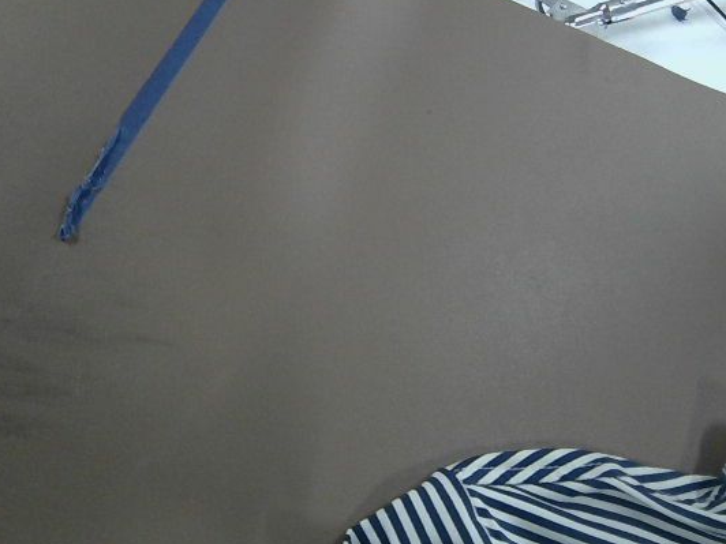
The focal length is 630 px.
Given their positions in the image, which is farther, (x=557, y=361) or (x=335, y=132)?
(x=335, y=132)

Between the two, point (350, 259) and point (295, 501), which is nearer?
point (295, 501)

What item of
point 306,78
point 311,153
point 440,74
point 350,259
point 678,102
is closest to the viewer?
point 350,259

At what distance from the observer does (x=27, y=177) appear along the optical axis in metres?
0.242

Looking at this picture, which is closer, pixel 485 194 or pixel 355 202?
pixel 355 202

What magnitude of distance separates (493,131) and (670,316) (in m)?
0.123

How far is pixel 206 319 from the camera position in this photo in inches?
9.27

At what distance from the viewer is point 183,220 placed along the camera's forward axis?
0.252 meters

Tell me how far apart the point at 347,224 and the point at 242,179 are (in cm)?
4.9

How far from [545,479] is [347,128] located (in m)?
0.174

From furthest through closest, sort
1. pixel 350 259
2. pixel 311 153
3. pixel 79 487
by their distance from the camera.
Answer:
1. pixel 311 153
2. pixel 350 259
3. pixel 79 487

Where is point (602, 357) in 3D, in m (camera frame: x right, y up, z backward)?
(0.103, -0.037, -0.279)

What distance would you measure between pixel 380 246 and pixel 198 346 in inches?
3.51

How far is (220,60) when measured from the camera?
298mm

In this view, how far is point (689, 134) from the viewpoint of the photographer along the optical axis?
37.0 centimetres

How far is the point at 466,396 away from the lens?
0.251 m

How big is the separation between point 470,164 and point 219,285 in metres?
0.140

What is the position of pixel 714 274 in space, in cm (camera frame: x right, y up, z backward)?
(17.4, -0.1, -32.2)

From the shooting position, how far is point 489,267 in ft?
0.933

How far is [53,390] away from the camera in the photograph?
208mm

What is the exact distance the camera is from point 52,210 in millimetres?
238

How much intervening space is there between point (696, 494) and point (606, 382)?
0.175ft

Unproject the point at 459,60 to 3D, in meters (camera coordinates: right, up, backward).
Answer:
(0.052, 0.114, -0.346)
